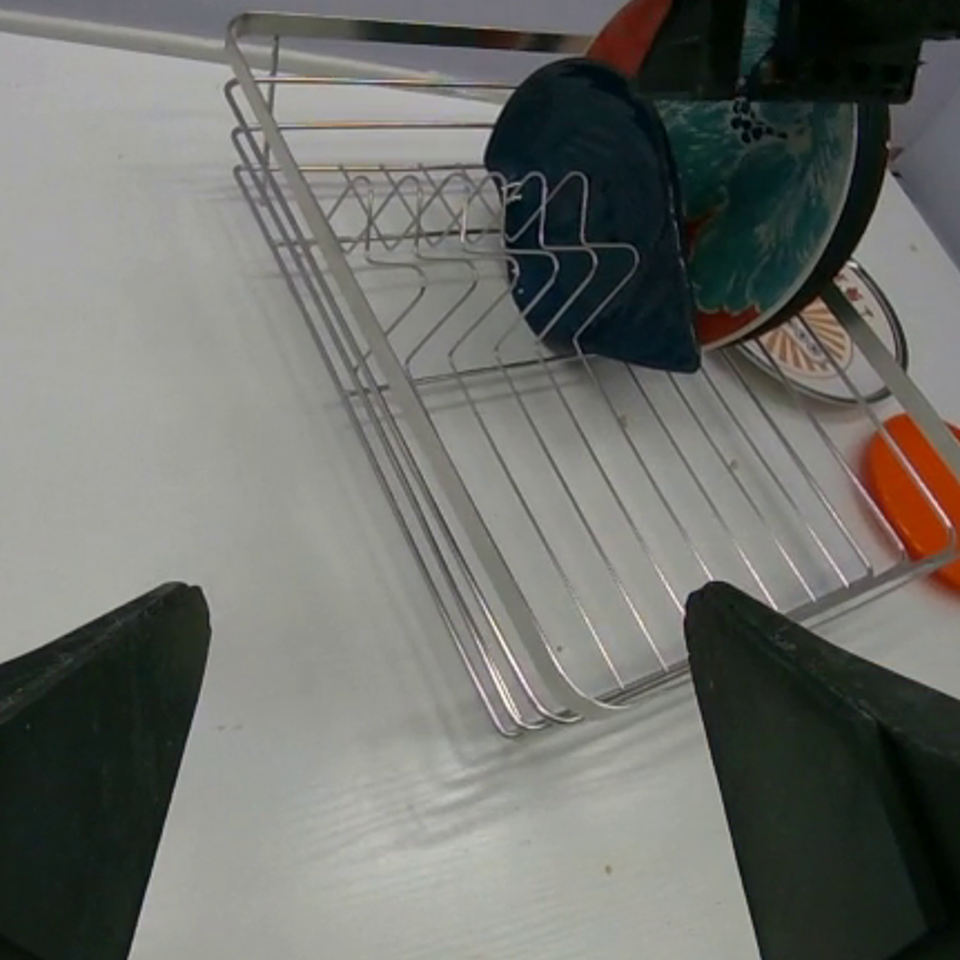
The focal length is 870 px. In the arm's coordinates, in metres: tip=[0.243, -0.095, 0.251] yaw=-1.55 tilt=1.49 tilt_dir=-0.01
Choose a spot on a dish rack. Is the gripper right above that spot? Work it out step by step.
Dish rack: at (571, 488)
Going straight down, the gripper lands at: (249, 869)
Error right in the image ~ 0.153 m
Error up in the image ~ 0.218 m
Image right, in the arm's axes = (cos(yaw), sin(yaw)) = (cos(-1.55), sin(-1.55)) = (0.021, -1.000)
Image up, in the arm's axes = (-sin(yaw), cos(yaw)) = (1.000, 0.021)
Move = error right * image right + error up * image up = 0.153 * (0.021, -1.000) + 0.218 * (1.000, 0.021) = (0.221, -0.148) m
Goal = tip + move = (0.243, -0.095) + (0.221, -0.148) = (0.464, -0.243) m
Distance to move = sqrt(0.221**2 + (-0.148)**2) = 0.266 m
Lined up (within 0.02 m)? 0.266 >= 0.02, so no
